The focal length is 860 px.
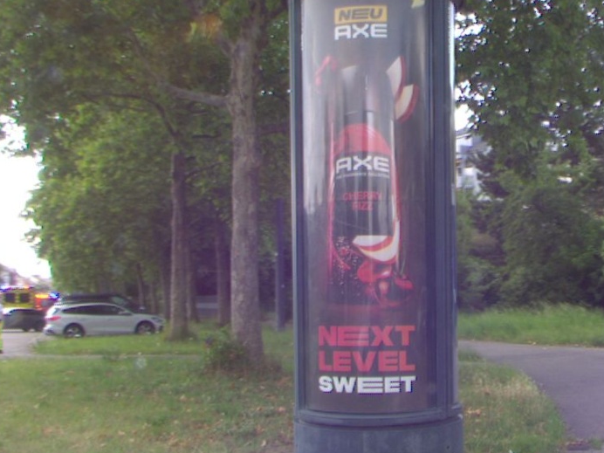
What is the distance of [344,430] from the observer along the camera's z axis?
697 cm

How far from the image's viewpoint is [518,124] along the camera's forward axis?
13.8 meters

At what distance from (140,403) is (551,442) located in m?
5.49

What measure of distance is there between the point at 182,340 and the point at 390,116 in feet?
61.3

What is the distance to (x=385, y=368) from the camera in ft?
22.9

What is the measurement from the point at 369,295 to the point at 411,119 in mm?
1450

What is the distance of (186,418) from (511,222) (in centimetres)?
2711

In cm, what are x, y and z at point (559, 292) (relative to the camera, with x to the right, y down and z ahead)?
(1037, 253, 3340)

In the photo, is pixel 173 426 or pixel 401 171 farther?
pixel 173 426

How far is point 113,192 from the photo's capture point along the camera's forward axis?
35.7 m

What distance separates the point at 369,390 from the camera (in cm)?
700

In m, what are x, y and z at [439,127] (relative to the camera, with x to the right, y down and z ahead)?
(1.17, -0.80, 7.26)

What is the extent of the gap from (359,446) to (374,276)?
135 cm

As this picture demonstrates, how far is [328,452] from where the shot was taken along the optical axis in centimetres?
703

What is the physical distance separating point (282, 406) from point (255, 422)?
1.83 m

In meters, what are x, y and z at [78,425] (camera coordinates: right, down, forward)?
(-2.49, 2.15, 9.84)

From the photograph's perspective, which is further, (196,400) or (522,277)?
(522,277)

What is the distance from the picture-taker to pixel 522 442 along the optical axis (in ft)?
28.4

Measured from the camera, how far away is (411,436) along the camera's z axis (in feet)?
22.6

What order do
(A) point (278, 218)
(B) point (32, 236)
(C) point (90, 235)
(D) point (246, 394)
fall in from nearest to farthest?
(D) point (246, 394) → (A) point (278, 218) → (C) point (90, 235) → (B) point (32, 236)

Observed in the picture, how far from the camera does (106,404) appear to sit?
11.6 metres

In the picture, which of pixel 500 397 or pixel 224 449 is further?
pixel 500 397

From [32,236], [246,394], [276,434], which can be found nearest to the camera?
[276,434]
